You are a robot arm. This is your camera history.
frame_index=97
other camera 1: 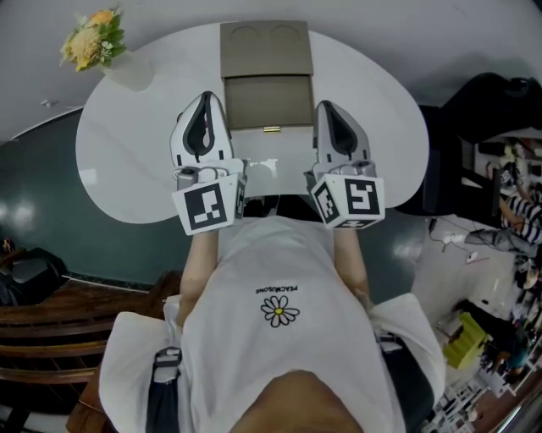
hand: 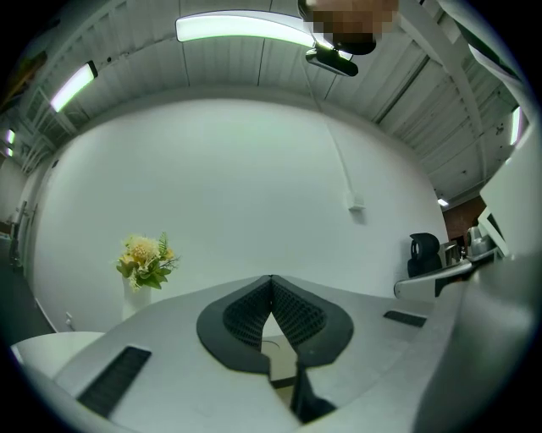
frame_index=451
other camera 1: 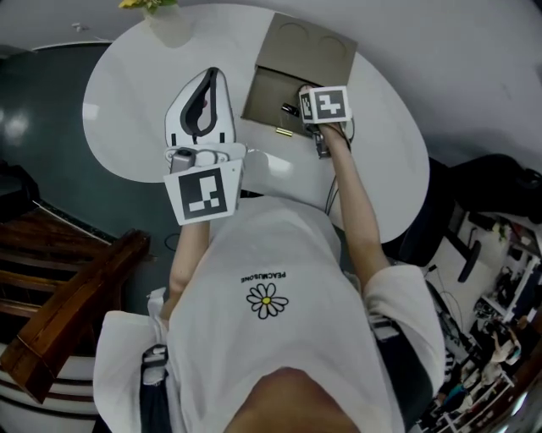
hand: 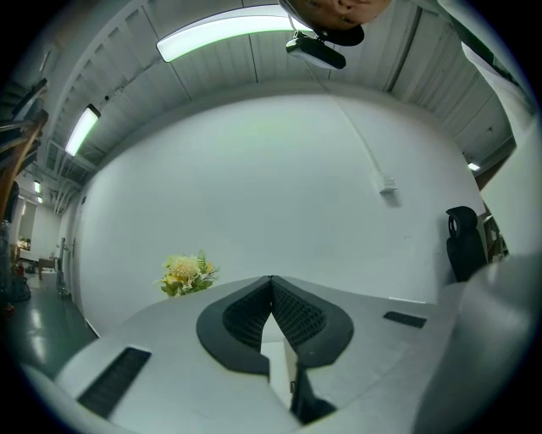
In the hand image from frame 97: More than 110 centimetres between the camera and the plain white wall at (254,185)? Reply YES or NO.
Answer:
NO
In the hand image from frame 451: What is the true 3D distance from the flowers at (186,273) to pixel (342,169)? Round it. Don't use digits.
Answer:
Sixty-nine centimetres
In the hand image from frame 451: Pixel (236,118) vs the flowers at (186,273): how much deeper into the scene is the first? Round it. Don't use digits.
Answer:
Forty-seven centimetres
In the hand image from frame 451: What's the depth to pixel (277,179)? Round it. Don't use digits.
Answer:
Fifty-four centimetres
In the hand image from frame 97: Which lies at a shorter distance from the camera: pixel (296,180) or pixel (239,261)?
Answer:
Pixel (239,261)
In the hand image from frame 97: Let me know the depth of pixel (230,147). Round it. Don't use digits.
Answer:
Sixty centimetres
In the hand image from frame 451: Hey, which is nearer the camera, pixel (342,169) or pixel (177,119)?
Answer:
Pixel (342,169)
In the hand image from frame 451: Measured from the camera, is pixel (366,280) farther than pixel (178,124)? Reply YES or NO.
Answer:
NO
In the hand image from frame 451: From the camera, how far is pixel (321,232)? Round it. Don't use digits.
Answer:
Forty-six centimetres
